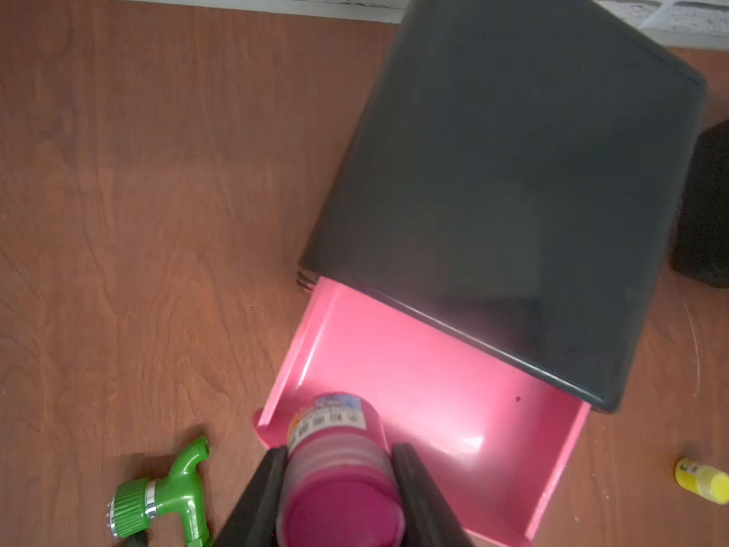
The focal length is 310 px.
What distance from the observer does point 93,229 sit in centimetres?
28.4

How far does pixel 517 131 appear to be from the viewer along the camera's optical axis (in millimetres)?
174

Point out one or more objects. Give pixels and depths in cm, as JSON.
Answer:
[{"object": "magenta can", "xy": [339, 477], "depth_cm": 6.6}]

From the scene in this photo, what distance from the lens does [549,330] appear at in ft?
0.534

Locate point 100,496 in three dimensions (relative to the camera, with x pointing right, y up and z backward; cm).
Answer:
(-24.7, -19.5, -26.4)

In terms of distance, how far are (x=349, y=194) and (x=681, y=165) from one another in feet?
0.631

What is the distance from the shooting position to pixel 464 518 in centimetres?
17.5

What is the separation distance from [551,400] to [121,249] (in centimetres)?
38.0

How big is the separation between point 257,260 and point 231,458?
186 millimetres

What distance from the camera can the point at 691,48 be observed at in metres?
0.463

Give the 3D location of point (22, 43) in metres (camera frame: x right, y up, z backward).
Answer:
(-0.348, 0.220, -0.290)

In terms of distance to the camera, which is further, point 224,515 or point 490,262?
point 224,515

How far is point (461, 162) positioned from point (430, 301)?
0.234 ft

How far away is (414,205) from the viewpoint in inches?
6.11

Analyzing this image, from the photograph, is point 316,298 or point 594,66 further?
point 594,66

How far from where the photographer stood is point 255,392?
0.988ft

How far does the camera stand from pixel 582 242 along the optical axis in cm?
17.3

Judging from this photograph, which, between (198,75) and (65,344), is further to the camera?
(198,75)
